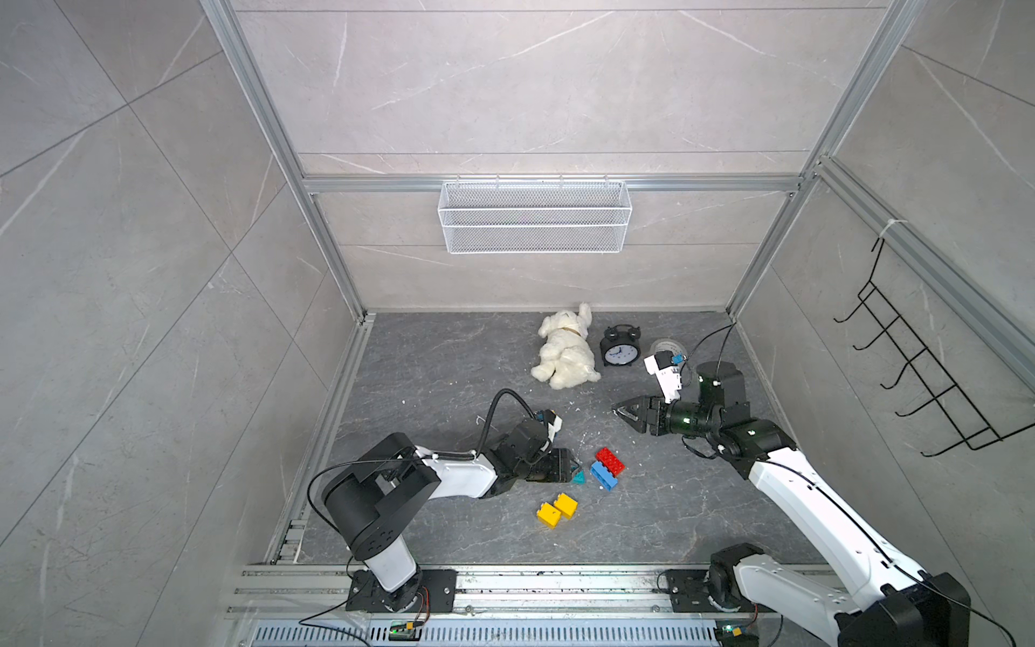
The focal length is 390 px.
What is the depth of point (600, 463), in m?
0.893
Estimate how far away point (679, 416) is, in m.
0.666
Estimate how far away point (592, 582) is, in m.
0.768
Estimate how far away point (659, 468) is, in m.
0.911
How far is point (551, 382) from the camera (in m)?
1.039
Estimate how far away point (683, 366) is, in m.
0.702
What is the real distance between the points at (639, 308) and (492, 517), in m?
0.777
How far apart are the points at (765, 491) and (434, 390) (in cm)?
77.3
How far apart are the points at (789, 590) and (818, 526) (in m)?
0.144
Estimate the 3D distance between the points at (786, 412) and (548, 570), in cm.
75.9
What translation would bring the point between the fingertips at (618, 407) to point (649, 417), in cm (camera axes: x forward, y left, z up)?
-7.9, -3.7, -0.5
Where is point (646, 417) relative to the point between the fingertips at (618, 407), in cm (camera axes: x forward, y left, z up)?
-8.8, -2.8, -0.3
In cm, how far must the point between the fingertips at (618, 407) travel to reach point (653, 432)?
10.9
